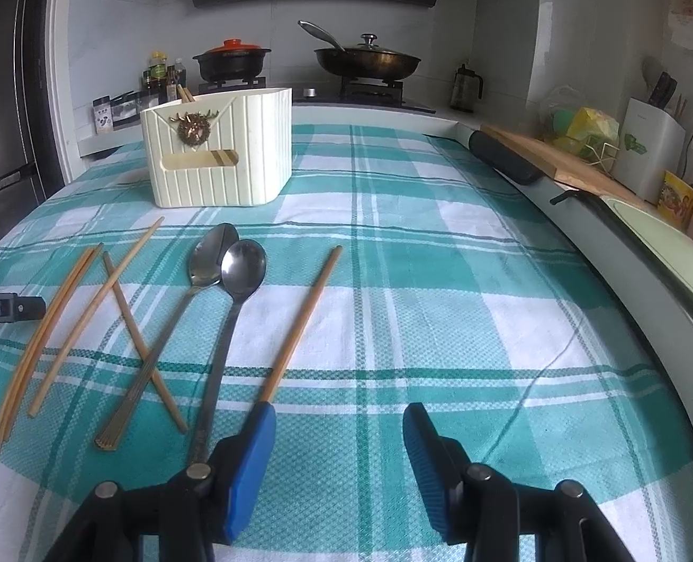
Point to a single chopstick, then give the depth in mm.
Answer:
[304, 322], 205 mm

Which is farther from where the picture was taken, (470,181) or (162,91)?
(162,91)

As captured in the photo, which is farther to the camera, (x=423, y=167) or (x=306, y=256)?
(x=423, y=167)

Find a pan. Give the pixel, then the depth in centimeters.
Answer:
(370,60), 75.8 centimeters

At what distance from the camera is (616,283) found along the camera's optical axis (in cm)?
24.4

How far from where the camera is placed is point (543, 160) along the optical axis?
37.4 centimetres

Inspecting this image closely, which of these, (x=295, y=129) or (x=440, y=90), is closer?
(x=295, y=129)

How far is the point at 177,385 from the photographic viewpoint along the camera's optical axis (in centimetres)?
15.9

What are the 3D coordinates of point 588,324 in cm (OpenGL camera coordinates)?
(21.1, -3.0, -22.4)

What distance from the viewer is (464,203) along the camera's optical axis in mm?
391

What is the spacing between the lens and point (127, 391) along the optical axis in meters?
0.151

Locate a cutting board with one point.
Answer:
(555,160)

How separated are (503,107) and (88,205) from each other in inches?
43.25

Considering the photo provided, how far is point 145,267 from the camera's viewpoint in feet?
0.811

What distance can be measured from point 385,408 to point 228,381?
0.087 m

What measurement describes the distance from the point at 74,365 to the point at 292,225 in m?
0.228

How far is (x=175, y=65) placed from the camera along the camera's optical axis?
94.2 centimetres

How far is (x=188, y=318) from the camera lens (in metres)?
0.203

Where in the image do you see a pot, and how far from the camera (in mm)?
(232, 60), 778 mm

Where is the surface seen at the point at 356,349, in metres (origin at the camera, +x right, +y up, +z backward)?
(0.006, -0.041, -0.192)

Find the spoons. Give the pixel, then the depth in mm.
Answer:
(230, 279), 225 mm

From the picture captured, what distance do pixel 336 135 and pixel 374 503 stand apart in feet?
2.211
